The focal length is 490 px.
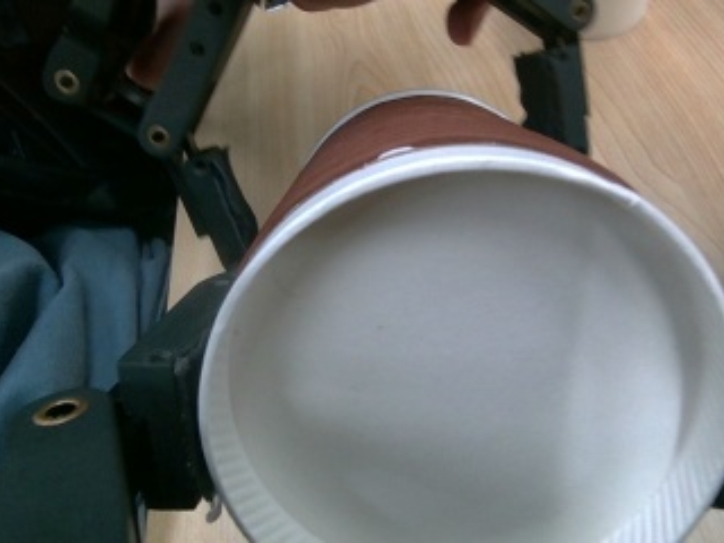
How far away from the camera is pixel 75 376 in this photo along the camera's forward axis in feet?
0.692

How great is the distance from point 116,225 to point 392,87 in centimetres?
20.0

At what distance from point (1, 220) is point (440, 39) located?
0.293 meters

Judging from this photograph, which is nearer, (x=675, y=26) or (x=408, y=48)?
(x=675, y=26)

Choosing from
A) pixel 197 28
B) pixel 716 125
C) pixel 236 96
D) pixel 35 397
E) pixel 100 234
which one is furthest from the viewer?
pixel 236 96

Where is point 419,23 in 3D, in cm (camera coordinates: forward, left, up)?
(32.8, -3.9, 16.7)

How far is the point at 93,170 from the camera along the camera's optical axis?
332 mm

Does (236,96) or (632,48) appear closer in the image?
(632,48)

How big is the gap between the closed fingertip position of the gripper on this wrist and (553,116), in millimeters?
70

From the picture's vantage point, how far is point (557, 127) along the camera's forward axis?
137 mm

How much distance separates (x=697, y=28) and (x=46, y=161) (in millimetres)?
390

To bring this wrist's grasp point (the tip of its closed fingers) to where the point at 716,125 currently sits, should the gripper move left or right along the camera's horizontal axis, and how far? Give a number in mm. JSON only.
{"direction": "right", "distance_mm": 151}

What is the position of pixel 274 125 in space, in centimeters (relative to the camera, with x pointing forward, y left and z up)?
(31.6, 5.5, 9.3)

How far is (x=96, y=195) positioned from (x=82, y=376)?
0.153m

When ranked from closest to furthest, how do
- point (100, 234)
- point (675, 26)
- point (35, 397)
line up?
point (35, 397), point (675, 26), point (100, 234)

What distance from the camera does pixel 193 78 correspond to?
12.2cm

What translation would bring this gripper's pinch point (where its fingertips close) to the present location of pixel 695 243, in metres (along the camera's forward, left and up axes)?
(0.082, -0.122, 0.020)

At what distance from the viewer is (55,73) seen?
0.129 meters

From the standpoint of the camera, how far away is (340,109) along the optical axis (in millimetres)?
304

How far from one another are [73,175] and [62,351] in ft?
0.506

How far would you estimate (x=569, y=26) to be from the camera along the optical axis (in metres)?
0.127

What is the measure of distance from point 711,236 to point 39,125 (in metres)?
0.382

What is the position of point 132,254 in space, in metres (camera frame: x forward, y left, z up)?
(0.300, 0.136, 0.010)

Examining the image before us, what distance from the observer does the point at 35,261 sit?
251mm

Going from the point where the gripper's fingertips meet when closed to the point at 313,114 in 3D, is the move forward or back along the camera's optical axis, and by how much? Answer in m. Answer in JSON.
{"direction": "forward", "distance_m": 0.199}

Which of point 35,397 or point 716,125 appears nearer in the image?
point 35,397

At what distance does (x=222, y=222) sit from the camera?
0.136 m
